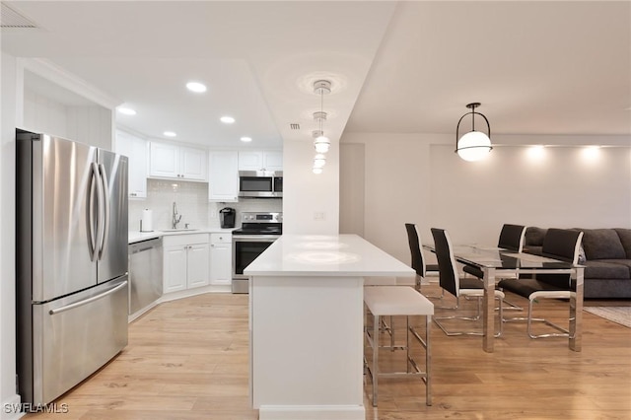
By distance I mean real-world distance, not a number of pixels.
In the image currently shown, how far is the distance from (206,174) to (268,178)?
40.2 inches

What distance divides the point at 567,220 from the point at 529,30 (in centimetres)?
439

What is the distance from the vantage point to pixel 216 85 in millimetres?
2662

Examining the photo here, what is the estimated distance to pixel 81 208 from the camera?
211 centimetres

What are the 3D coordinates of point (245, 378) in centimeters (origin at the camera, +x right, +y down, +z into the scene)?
(-49, 118, 224)

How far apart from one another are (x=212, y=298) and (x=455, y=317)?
304cm

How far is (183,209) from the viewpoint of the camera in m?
5.14

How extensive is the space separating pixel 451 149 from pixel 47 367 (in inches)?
209

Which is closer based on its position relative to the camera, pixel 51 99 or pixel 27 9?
pixel 27 9

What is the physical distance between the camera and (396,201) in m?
4.92

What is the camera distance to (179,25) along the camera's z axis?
4.91ft

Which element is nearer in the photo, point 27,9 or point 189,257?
point 27,9

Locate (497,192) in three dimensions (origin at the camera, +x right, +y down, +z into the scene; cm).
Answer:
(293, -28, 513)

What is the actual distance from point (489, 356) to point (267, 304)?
197 centimetres

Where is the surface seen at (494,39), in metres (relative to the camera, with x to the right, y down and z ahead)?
(1.17, -1.11, 2.08)

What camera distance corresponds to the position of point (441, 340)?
2896mm

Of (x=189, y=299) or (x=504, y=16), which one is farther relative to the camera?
(x=189, y=299)

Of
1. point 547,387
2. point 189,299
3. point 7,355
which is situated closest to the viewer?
point 7,355

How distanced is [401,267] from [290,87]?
1.44 metres

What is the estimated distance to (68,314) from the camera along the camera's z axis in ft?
6.63

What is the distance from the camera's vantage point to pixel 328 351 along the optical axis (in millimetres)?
1778

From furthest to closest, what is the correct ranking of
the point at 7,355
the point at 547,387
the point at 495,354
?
the point at 495,354 > the point at 547,387 > the point at 7,355

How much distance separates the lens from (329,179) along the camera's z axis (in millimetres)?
4141
